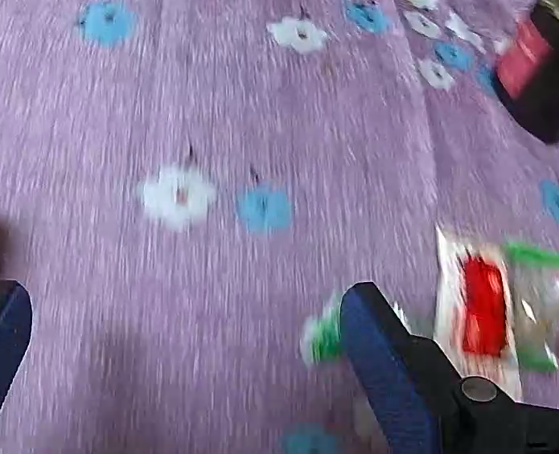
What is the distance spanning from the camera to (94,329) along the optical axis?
0.156m

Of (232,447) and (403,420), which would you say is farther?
(232,447)

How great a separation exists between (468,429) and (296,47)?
7.04 inches

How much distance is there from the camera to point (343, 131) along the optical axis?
20.2cm

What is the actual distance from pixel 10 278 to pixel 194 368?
7.1cm

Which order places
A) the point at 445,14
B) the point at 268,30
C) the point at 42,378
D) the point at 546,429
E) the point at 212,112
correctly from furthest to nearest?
the point at 445,14
the point at 268,30
the point at 212,112
the point at 42,378
the point at 546,429

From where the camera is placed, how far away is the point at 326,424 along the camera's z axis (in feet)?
0.541

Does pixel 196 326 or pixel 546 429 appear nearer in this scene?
pixel 546 429

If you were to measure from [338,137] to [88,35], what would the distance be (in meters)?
0.116

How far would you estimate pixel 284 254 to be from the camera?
18.0 centimetres

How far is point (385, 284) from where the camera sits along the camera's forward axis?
0.608ft

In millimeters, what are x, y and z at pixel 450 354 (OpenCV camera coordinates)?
(62, 47, 167)

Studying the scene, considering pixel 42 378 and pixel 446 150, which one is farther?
pixel 446 150

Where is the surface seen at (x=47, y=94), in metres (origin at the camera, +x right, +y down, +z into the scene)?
(-0.092, -0.052, 0.177)

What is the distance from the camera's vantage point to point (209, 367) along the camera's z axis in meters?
0.161

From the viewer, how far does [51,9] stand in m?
0.191

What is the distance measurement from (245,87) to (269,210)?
5.4 centimetres

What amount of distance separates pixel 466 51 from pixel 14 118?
22.1 cm

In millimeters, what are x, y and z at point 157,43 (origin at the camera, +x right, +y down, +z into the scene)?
(-52, -79, 197)

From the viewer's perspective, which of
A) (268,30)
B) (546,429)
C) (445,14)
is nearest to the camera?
(546,429)

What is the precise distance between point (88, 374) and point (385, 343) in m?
0.101

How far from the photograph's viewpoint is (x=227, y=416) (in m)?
0.158

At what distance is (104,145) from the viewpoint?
177 millimetres
